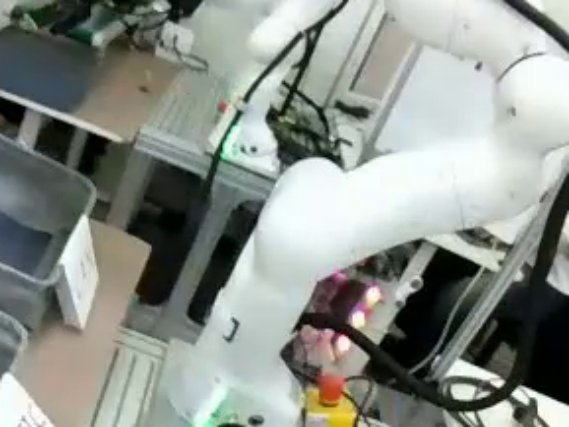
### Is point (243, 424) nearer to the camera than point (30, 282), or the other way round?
point (30, 282)

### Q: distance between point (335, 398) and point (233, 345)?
about 8.7 inches

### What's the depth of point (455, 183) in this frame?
about 32.1 inches

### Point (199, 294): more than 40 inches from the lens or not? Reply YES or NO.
YES

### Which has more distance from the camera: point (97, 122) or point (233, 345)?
point (97, 122)

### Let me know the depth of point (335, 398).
about 41.8 inches

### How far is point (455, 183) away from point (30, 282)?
about 19.5 inches

